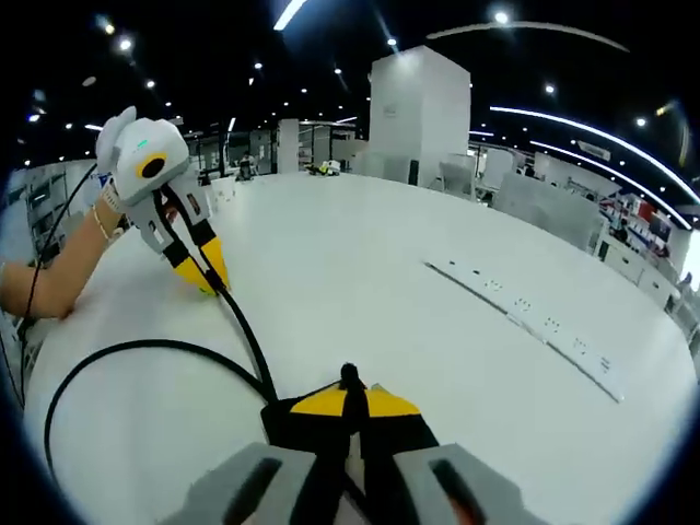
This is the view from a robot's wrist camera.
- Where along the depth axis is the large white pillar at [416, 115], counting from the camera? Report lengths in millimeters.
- About 2164 mm.
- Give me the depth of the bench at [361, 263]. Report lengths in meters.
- About 0.275 m.
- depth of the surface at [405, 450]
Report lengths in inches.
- About 2.2 in.
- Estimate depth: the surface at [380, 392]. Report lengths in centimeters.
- About 10.1 cm.
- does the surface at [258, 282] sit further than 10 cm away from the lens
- Yes.
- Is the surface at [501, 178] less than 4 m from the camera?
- Yes.
